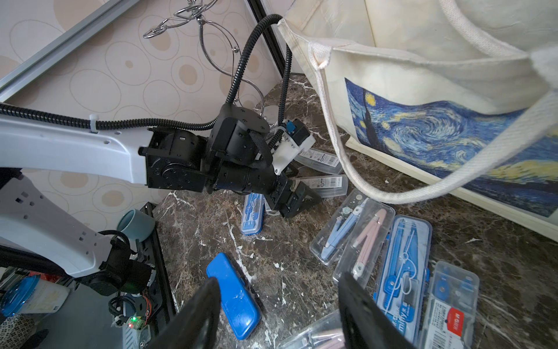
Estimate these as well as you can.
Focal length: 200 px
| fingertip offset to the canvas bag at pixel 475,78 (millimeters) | right: 139, up: 83 and forward: 90 |
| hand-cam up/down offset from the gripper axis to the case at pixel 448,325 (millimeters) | down: 152 |
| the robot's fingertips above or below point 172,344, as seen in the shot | above |
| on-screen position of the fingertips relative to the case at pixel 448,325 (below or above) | above |
